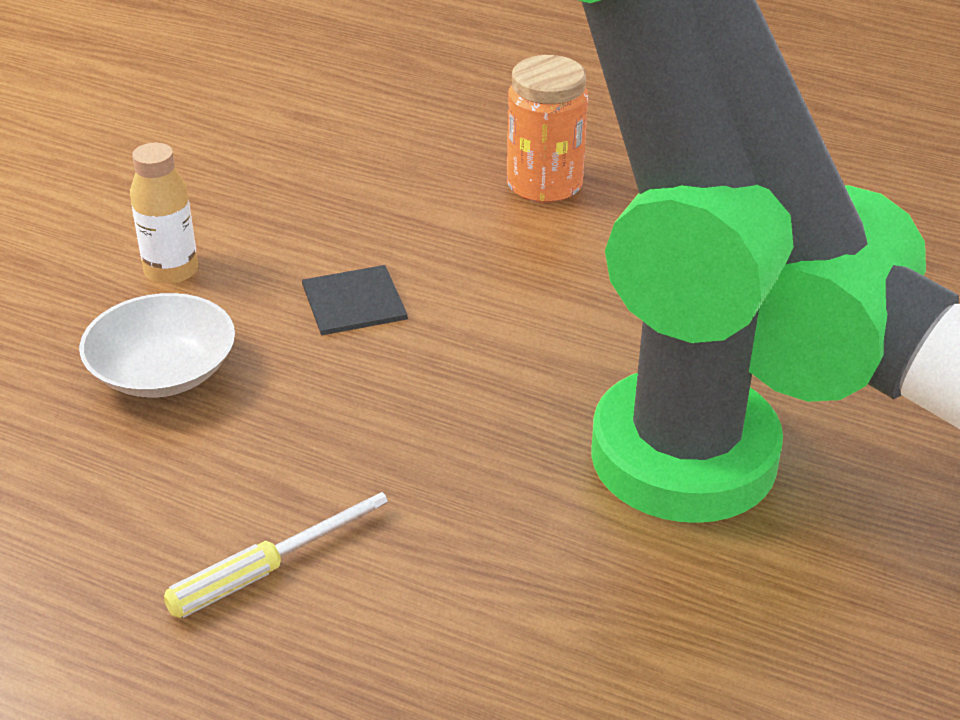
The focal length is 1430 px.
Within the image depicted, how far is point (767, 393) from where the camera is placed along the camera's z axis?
3.427 ft

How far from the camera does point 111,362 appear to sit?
3.455ft

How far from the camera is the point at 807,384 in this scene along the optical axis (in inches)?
35.23

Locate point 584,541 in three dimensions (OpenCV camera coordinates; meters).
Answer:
(0.068, 0.118, 0.930)

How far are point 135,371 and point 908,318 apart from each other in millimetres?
547

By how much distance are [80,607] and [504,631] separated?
0.262 m

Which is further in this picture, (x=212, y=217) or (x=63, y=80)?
(x=63, y=80)

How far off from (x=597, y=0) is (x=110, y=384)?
0.456 metres

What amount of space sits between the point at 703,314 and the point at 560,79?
1.301ft

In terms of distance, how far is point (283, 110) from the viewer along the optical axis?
1355 mm

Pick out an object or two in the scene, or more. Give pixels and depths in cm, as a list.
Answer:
- bottle (162,216): 110.3 cm
- jar (546,128): 118.2 cm

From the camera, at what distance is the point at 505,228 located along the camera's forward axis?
1.206 metres

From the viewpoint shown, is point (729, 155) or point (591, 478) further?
point (591, 478)

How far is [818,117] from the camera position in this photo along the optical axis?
1351mm

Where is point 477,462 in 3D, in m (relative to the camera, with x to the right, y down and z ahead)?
(-0.002, 0.071, 0.987)

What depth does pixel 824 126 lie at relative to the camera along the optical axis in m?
1.338

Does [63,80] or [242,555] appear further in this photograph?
[63,80]

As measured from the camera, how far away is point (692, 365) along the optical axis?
889mm
